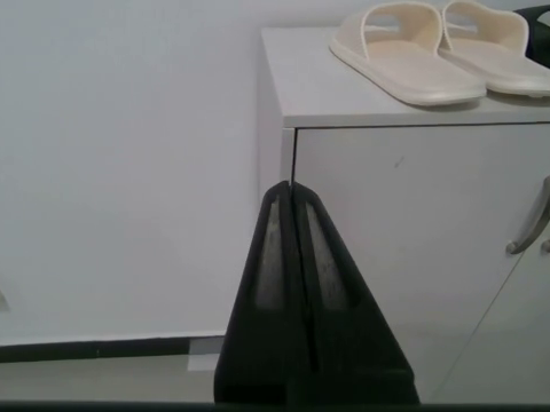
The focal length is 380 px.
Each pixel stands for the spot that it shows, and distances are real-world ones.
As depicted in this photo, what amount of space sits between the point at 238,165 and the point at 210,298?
0.891 ft

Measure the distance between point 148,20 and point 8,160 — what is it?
25.6 cm

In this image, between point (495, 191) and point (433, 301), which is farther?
point (433, 301)

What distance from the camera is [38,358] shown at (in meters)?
0.680

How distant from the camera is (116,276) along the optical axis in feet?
1.944

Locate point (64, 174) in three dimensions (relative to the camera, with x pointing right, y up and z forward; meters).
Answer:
(-0.278, 0.042, 0.479)

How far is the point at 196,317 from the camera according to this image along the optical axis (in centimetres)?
67.8

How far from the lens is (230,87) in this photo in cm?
44.0

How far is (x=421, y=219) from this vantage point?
0.292 metres

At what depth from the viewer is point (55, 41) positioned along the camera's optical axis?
39.2 cm

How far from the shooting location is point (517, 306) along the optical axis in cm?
38.2

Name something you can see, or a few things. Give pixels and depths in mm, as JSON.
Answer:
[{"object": "door handles", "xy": [548, 213], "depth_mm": 291}]

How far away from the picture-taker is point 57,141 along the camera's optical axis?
0.453 metres

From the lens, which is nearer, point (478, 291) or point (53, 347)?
point (478, 291)

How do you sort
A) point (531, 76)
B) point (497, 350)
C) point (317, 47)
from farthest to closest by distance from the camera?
point (497, 350) > point (317, 47) > point (531, 76)

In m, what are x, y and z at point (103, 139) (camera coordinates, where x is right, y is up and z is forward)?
(-0.215, 0.084, 0.459)

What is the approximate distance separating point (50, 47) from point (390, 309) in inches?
17.58

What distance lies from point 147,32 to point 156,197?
211 millimetres
